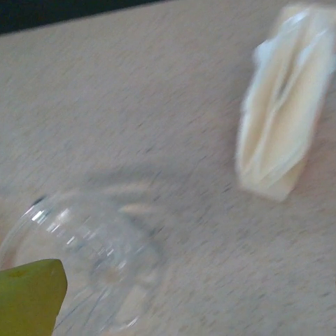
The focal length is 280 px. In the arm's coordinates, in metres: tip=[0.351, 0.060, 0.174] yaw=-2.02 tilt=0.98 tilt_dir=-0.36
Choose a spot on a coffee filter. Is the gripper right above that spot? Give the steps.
Coffee filter: at (290, 105)
Where the gripper would land: (225, 303)
Offset right in the picture ≈ 0.062 m
Offset up in the picture ≈ 0.132 m
Picture right, in the arm's axes = (cos(yaw), sin(yaw)) = (cos(-2.02), sin(-2.02)) = (-0.434, -0.901)
Picture up, in the arm's axes = (-sin(yaw), cos(yaw)) = (0.901, -0.434)
Move = offset right · picture right + offset up · picture up = 0.062 · (-0.434, -0.901) + 0.132 · (0.901, -0.434) = (0.092, -0.113) m
Target = tip + move = (0.351, 0.060) + (0.092, -0.113) = (0.443, -0.053) m
Length of the move = √(0.092² + (-0.113)²) = 0.146 m
Lined up (within 0.02 m)? 0.146 ≥ 0.02, so no
